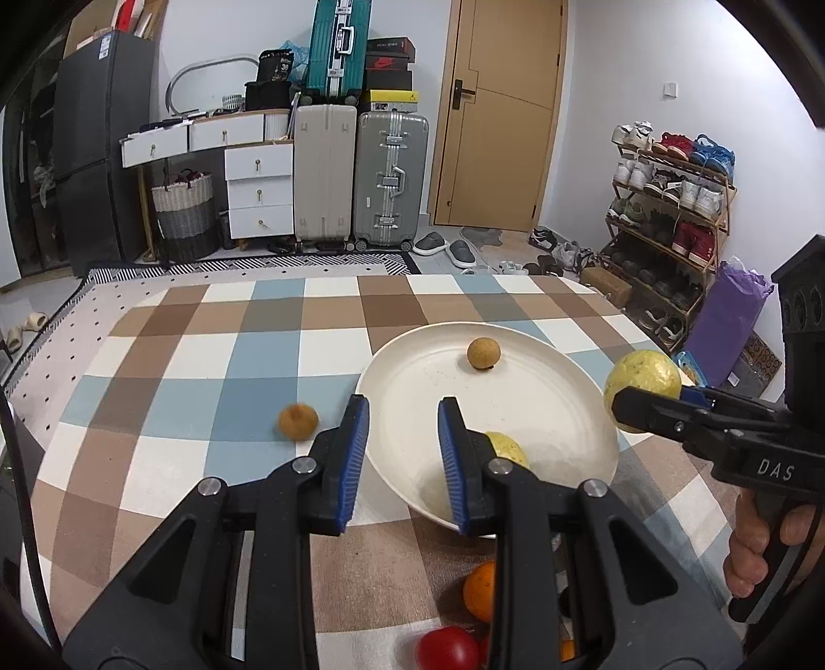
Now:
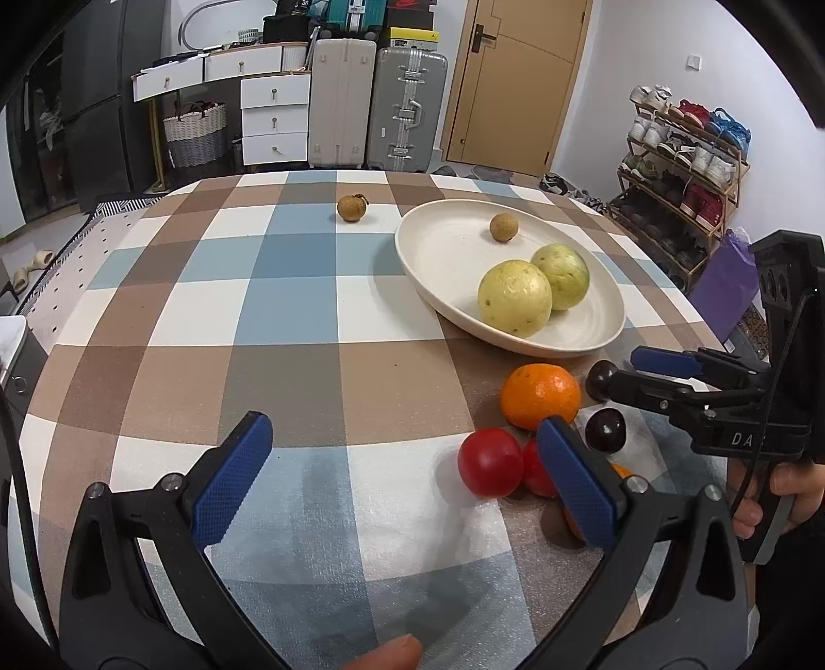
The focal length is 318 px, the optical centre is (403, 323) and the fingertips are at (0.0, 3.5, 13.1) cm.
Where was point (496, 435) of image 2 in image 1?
[455, 636]
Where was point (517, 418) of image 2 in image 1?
[479, 613]
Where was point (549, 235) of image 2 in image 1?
[537, 352]
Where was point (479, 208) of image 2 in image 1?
[457, 331]
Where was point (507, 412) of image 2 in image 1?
[469, 606]
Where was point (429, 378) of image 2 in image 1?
[393, 567]
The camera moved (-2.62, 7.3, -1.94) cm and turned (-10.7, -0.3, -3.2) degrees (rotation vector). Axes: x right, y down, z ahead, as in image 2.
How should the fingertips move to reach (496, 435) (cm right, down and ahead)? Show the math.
Same point in image 1: (455, 636)
Lens distortion: too large to triangulate
Depth by eye: about 12.7 cm
Right of the camera: about 4.0 cm
Down from the camera: about 4.8 cm
Offset = (right, down, depth) - fingertips = (4.0, 4.8, 12.7) - (0.0, 3.5, 13.1) = (4.0, 1.3, -0.4) cm
Between the fingers? maybe
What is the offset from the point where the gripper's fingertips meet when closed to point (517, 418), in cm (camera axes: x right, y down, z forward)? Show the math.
Same point in image 1: (479, 613)
Lens distortion: too large to triangulate
Depth by eye: about 14.0 cm
Right of the camera: about 5.5 cm
Down from the camera: about 4.6 cm
Offset = (right, down, depth) - fingertips = (5.5, 4.6, 14.0) - (0.0, 3.5, 13.1) = (5.5, 1.1, 0.9) cm
Between the fingers? no
